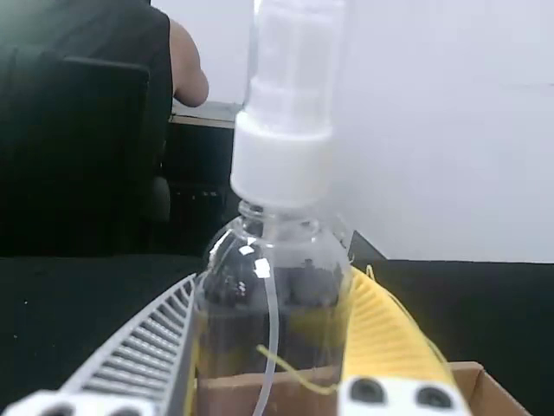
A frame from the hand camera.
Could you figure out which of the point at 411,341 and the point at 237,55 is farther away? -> the point at 237,55
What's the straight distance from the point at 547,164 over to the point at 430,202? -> 32.2 centimetres
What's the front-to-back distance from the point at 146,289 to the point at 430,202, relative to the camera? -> 71.6 centimetres
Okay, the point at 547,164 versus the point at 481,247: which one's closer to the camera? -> the point at 547,164
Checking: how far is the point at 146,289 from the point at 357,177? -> 121.1 centimetres
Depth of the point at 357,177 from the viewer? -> 144.7 centimetres
